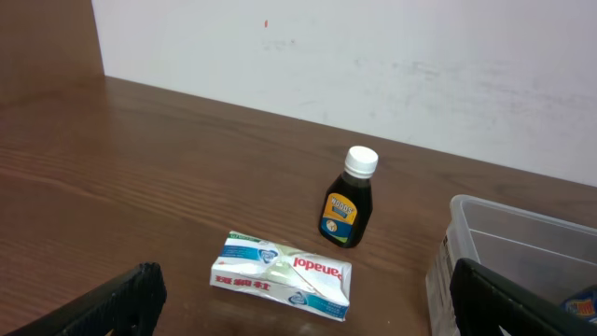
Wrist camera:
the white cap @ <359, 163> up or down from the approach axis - down
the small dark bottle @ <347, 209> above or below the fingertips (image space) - above
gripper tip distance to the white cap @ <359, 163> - 8.1 inches
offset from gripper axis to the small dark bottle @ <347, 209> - right by 1.9 inches; down by 4.1 inches
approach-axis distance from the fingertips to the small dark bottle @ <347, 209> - 7.6 inches
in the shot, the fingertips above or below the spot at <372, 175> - below
